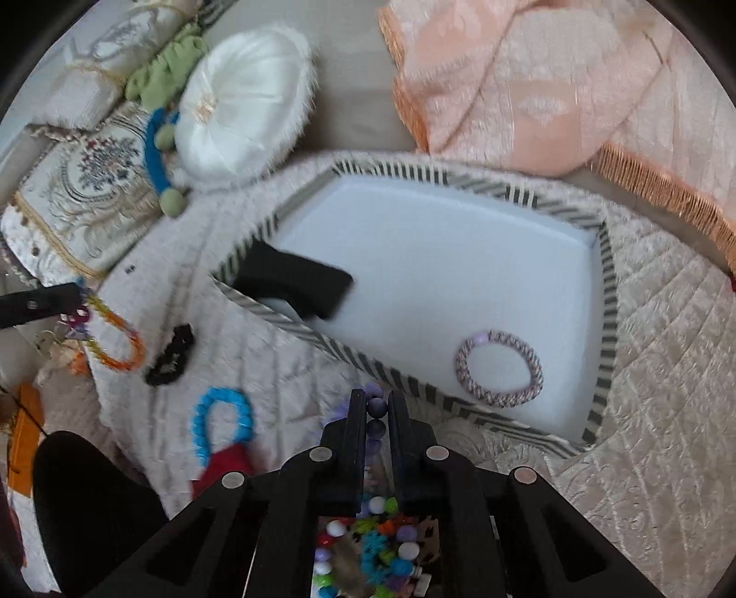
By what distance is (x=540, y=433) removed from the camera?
4.80 inches

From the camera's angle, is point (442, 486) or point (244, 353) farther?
point (244, 353)

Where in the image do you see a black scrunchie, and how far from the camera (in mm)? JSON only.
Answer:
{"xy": [172, 354], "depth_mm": 224}

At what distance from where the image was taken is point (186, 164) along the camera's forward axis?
1.456 feet

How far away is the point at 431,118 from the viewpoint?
34.0 cm

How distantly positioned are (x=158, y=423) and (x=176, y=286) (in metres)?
0.189

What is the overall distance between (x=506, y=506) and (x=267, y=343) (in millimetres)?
213

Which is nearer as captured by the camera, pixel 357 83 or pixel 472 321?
pixel 472 321

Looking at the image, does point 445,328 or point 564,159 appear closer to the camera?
point 445,328

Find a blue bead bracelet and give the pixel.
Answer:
(221, 422)

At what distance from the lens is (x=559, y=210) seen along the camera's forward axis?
22.3cm

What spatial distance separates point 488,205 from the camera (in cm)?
26.9

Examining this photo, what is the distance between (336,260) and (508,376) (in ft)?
0.599

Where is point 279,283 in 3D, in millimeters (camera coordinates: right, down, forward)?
(-73, -35, 219)

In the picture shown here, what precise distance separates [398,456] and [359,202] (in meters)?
0.305

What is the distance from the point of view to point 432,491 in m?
0.068

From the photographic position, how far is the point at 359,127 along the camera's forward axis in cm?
44.3

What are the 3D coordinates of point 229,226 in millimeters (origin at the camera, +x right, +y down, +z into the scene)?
(-211, -151, 369)

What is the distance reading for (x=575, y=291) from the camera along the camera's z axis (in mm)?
198
